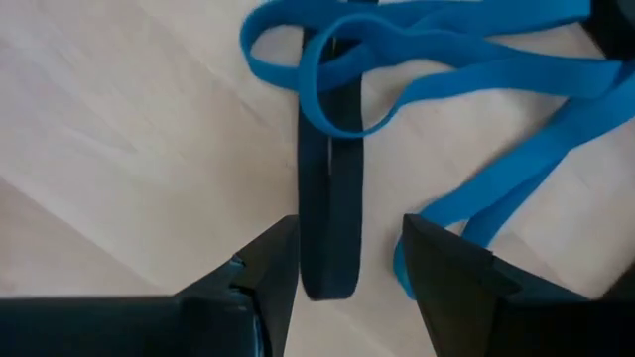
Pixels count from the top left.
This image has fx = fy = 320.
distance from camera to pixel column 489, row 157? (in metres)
0.176

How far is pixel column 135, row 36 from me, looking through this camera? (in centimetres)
14.2

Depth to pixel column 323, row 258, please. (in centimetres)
16.1

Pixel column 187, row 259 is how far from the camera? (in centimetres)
15.7

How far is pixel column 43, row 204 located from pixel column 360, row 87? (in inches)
6.2

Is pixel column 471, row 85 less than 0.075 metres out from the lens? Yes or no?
No

